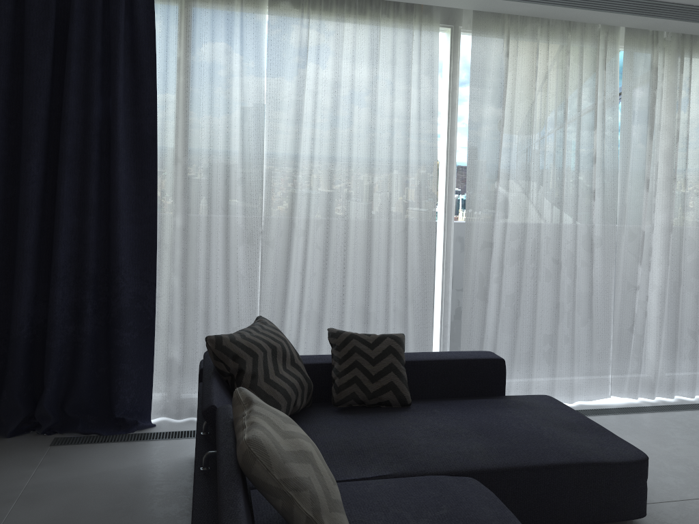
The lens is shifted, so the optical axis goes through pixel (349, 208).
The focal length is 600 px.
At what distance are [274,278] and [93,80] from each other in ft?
4.97

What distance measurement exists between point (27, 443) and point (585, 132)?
3.82 meters

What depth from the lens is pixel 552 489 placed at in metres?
2.43

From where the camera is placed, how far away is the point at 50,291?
3.27 meters

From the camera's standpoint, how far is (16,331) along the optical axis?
10.6 feet

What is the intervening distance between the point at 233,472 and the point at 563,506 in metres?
1.53

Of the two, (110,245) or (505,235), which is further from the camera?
(505,235)

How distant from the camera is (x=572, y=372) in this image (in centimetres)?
405

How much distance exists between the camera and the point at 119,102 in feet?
10.9

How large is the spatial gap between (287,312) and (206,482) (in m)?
1.79

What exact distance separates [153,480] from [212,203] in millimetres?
1499

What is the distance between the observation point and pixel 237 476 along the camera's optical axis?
157cm

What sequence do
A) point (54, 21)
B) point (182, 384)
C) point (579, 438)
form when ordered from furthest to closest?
point (182, 384)
point (54, 21)
point (579, 438)

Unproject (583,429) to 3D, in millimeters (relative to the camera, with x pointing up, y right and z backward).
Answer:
(-1037, 1096, -2825)

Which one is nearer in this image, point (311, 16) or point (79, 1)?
point (79, 1)

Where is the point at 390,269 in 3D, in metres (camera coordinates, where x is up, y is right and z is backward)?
(-0.39, 0.26, -3.81)

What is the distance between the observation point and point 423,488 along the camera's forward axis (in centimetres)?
216

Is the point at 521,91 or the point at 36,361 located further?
the point at 521,91

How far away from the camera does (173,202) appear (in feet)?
11.6

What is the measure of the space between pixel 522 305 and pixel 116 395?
2558 mm

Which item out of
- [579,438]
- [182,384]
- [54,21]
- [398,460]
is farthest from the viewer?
[182,384]

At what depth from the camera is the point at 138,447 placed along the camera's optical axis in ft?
10.4

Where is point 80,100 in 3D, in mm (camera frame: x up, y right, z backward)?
(592, -1482, -3318)
